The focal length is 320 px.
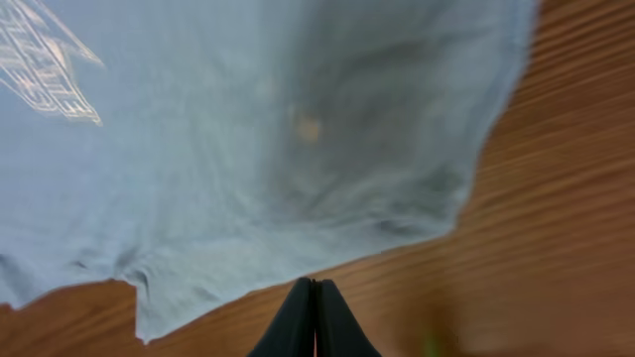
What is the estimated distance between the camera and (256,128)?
0.170 m

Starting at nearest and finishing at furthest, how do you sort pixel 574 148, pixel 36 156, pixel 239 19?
pixel 239 19 < pixel 574 148 < pixel 36 156

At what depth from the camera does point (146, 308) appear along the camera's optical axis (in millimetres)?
257

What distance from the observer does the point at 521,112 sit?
0.158 metres

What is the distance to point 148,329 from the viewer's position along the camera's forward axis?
10.66 inches

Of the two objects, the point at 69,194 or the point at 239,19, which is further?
the point at 69,194

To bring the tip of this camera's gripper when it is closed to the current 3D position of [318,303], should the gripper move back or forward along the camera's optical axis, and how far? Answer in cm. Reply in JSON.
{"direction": "back", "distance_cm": 1.9}

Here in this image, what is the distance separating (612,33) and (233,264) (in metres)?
0.238

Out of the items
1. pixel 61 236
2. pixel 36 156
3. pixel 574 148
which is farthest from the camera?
pixel 61 236

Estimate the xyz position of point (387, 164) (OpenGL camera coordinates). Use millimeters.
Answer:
(40, 7, -177)

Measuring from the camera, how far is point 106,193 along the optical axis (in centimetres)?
19.9

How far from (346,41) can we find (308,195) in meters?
0.088

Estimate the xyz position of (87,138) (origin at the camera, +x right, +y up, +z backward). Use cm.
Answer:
(-12.7, 2.2, -17.9)

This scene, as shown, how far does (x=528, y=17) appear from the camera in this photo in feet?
0.446

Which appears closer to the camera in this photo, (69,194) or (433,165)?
(433,165)

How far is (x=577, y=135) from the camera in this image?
0.530 ft

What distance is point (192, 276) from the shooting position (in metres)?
0.234

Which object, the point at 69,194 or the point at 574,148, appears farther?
the point at 69,194

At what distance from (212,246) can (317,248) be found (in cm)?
7.0

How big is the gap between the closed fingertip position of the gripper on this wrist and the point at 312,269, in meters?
0.131

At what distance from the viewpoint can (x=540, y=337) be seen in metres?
0.247

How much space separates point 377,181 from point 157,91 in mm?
126

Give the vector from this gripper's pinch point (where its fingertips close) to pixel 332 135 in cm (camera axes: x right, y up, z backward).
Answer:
(1.0, 5.7, -7.5)

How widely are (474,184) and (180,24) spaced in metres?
0.172

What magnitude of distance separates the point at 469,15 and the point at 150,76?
151mm

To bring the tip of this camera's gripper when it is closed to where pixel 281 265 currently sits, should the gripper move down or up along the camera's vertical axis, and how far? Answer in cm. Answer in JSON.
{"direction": "down", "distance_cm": 2.6}

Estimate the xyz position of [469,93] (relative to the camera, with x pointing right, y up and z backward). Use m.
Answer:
(0.075, 0.040, -0.154)
